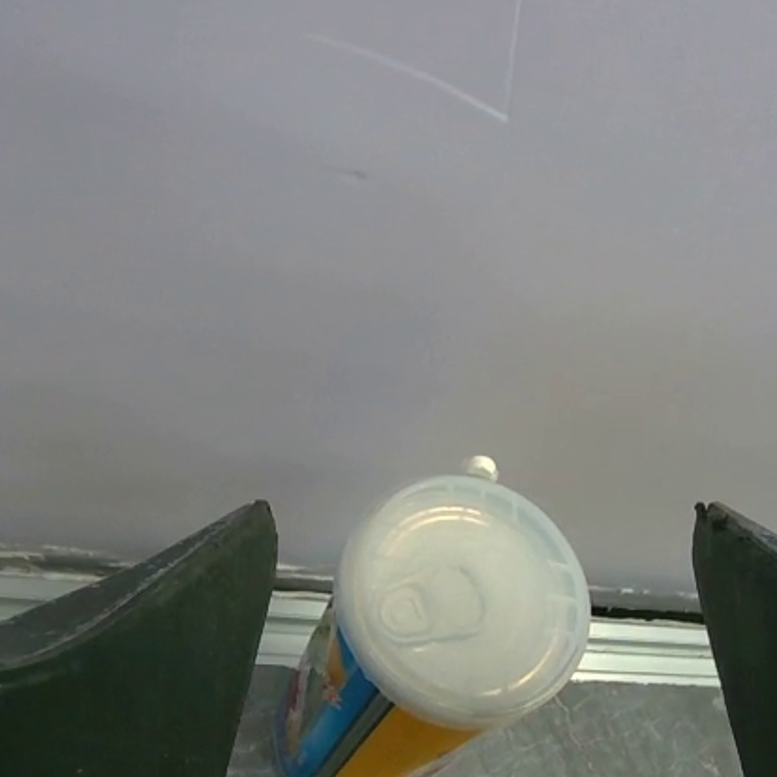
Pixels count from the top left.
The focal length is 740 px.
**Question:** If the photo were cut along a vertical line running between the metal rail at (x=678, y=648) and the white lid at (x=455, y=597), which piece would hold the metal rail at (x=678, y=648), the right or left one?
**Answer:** right

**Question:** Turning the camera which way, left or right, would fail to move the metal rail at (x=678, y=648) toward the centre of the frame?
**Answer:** left

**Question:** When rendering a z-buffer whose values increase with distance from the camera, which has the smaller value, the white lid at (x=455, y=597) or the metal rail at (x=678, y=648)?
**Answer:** the white lid

